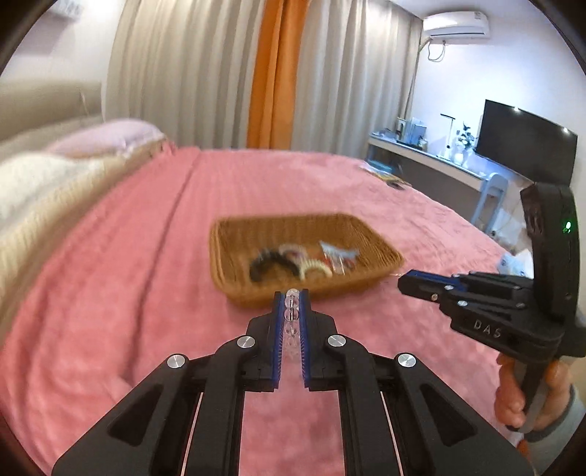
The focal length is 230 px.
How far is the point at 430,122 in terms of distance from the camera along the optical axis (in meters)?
1.829

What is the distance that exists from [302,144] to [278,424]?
2207 millimetres

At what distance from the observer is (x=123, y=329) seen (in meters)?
0.198

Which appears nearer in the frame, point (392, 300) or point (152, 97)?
point (392, 300)

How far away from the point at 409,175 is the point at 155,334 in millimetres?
2393

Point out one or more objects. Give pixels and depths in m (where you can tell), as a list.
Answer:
- clear beaded bracelet (291, 319)
- monitor (527, 143)
- wicker basket (234, 253): 0.393 m

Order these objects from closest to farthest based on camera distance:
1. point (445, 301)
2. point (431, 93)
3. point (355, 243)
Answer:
point (445, 301)
point (355, 243)
point (431, 93)

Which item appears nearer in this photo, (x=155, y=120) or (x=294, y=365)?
(x=294, y=365)

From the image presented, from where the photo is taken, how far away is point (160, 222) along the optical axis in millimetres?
432

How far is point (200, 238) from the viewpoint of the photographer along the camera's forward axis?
0.425m

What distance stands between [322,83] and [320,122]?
16.23 inches

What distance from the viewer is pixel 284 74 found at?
1.615 m

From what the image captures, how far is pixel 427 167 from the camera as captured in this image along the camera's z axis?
172.9cm

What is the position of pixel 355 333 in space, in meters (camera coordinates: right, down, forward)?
(0.085, 0.121, 0.277)

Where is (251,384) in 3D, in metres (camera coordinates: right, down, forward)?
(-0.014, 0.050, 0.067)

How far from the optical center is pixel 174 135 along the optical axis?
162.8 cm

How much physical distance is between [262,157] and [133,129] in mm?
713

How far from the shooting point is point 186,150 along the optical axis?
3.691ft
